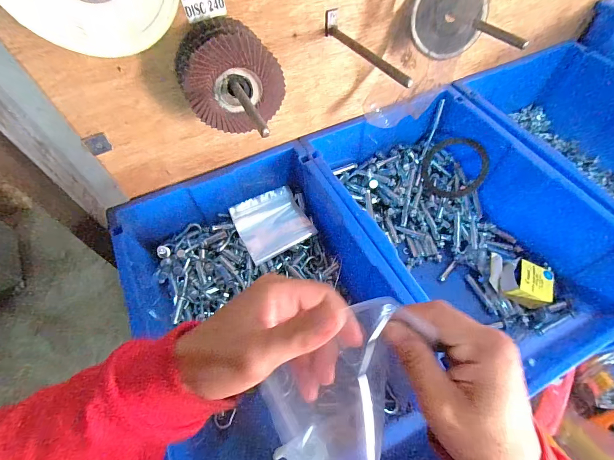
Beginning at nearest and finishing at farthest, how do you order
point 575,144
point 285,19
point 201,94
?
point 201,94 → point 285,19 → point 575,144

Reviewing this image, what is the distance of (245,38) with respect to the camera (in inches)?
11.40

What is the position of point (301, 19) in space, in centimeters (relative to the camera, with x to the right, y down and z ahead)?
(-0.7, -24.3, 36.0)

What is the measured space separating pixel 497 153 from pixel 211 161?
45.6 centimetres

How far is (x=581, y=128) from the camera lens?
2.090ft

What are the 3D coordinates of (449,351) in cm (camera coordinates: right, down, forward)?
(9.6, 8.2, 21.1)

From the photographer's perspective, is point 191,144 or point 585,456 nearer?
point 191,144

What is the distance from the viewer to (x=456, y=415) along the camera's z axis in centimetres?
19.2

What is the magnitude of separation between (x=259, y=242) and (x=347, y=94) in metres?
0.27

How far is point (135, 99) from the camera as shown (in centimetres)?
34.4

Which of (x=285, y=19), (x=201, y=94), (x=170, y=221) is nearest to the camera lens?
(x=201, y=94)

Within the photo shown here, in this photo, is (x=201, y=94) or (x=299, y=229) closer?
(x=201, y=94)

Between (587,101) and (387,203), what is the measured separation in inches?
18.30

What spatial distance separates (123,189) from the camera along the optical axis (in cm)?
42.2

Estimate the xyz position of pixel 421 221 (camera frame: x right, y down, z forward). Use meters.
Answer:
(0.206, -0.016, 0.563)

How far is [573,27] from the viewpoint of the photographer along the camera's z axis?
22.99 inches

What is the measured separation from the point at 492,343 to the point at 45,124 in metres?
0.45

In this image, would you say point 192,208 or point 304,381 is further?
point 192,208

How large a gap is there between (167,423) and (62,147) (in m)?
0.31

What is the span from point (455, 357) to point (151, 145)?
0.40 metres

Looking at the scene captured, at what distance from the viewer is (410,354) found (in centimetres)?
21.6

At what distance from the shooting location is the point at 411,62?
0.42 m

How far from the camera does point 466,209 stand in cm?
55.0
